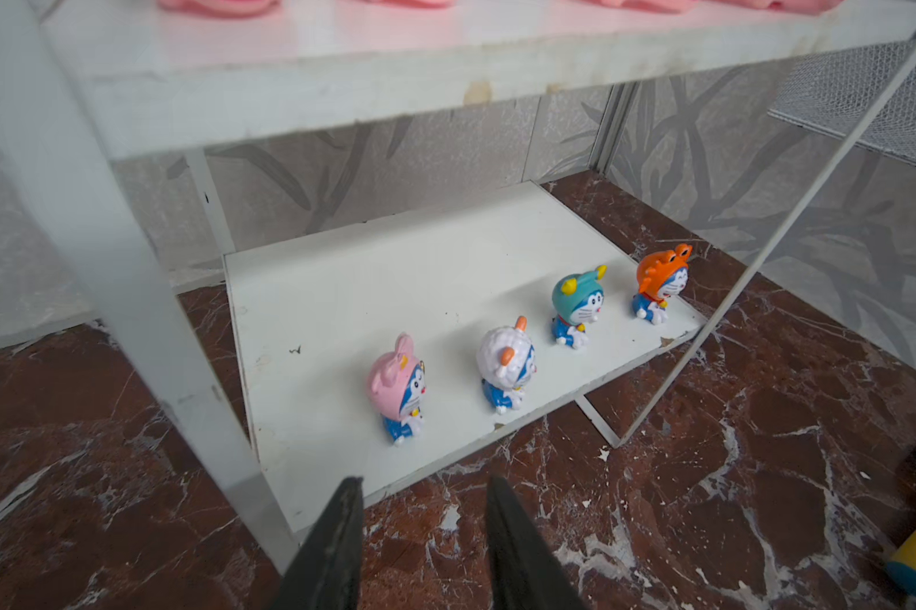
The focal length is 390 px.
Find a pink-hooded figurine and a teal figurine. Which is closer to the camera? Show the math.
Pink-hooded figurine: at (398, 385), depth ≈ 17.3 cm
Teal figurine: at (578, 292), depth ≈ 22.0 cm
Depths: 17.3 < 22.0
Answer: pink-hooded figurine
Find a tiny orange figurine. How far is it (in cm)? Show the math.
Position in the image: (662, 268)
Edges: (654, 324), (666, 251)
Size in the image = √((666 - 654)² + (324 - 251)²) = 74 px
Actual size ≈ 5.0 cm
Depth = focal length × actual size / size in the image = 390 × 5.0 / 74 = 26.4 cm
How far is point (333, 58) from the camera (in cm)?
6.2
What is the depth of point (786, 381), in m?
0.43
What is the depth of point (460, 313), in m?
0.26
